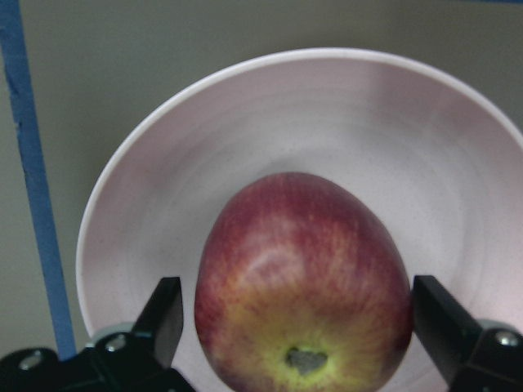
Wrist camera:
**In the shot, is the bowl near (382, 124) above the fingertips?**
yes

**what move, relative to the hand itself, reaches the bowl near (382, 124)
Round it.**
3 cm right; 7 cm up; 1 cm forward

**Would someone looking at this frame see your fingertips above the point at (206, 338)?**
yes

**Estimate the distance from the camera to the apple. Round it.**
10 cm

